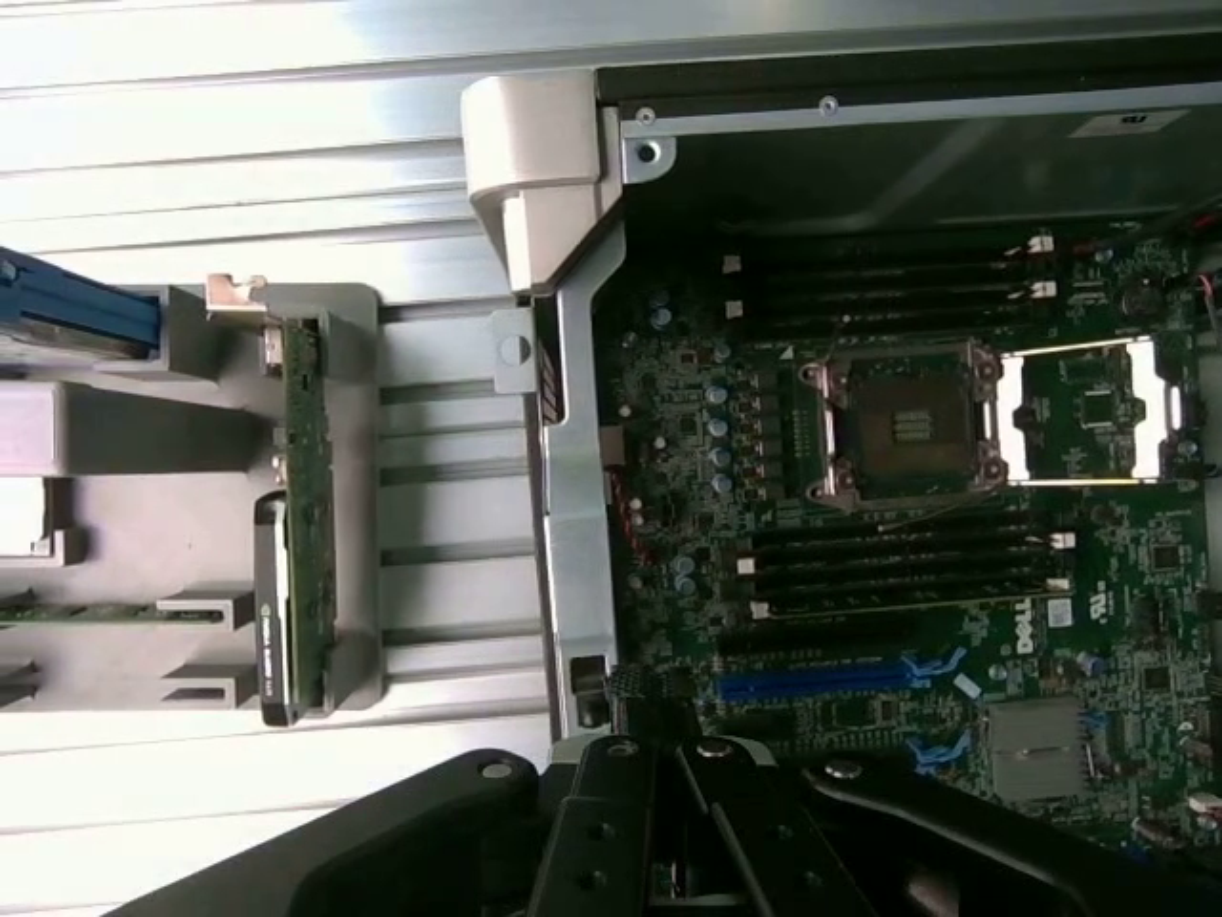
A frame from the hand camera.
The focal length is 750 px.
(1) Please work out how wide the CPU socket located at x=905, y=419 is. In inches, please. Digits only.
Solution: 3.3
